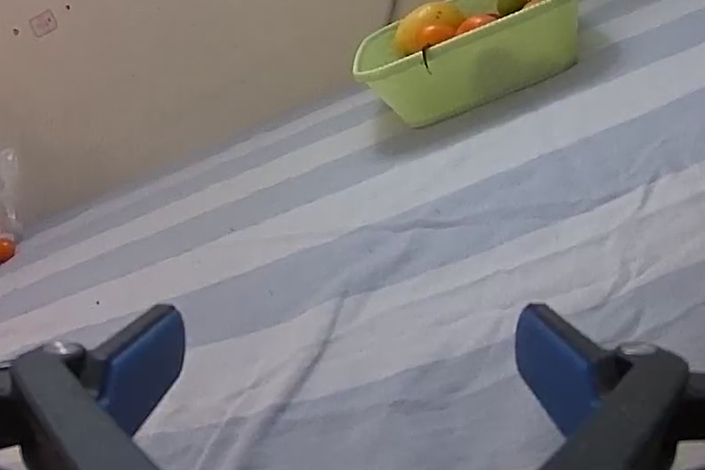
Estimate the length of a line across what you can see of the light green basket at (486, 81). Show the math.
Real size ≈ 15.9 cm
Edge pixels: (372, 88), (577, 5)
Apparent size = √((577 − 372)² + (88 − 5)²) = 221 px
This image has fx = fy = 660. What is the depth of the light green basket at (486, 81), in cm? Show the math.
Depth = focal length × real size / apparent size = 660 × 15.9 / 221 = 47.5 cm
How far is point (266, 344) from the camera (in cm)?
32.6
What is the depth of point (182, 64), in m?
0.757
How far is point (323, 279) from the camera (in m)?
0.358
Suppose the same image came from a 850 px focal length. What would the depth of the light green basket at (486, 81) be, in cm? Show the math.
Depth = focal length × real size / apparent size = 850 × 15.9 / 221 = 61.2 cm
